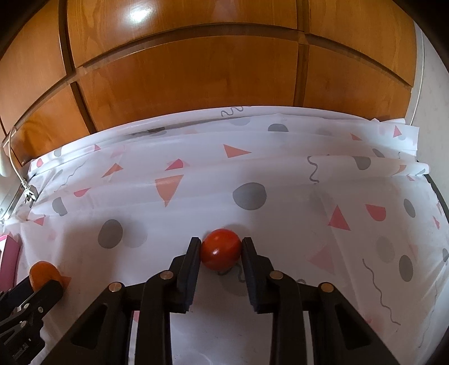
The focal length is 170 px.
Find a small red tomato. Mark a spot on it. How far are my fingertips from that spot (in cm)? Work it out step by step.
Where the fingertips would meet: pixel (222, 243), depth ≈ 12.9 cm
Small red tomato: pixel (221, 248), depth ≈ 10.7 cm
Forward = object depth − fingertip depth = 10.7 − 12.9 = -2.2 cm
Right of the fingertips ≈ -0.1 cm
Down from the fingertips ≈ -0.3 cm
Distance = √(forward² + right² + down²) = √((-2.2)² + (-0.1)² + (-0.3)²) = 2.2 cm
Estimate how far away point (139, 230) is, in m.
0.145
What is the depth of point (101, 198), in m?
0.150
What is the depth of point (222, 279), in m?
0.117
